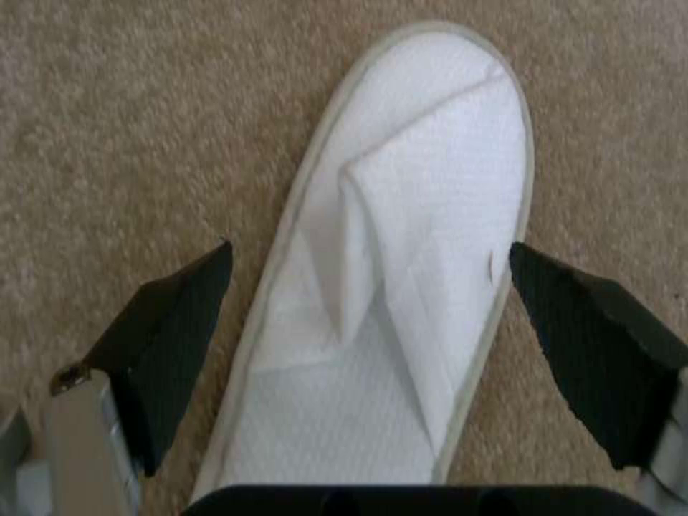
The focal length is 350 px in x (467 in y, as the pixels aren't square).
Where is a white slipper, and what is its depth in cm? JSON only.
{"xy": [376, 310], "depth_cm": 15.3}
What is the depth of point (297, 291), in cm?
15.2
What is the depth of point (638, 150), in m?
0.230
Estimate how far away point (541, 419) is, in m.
0.168
